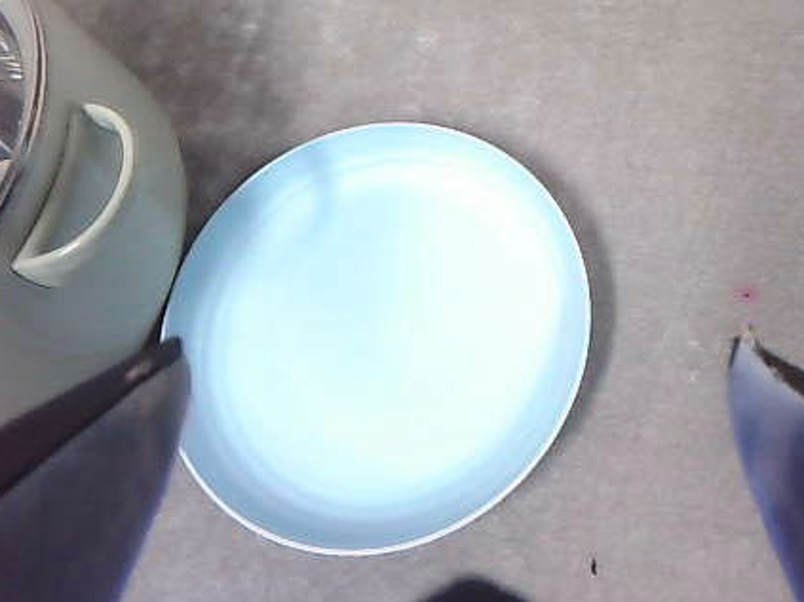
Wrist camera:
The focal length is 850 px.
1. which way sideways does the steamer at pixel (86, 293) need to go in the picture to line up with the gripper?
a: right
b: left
a
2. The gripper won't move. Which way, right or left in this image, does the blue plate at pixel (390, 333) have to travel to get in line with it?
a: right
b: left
a
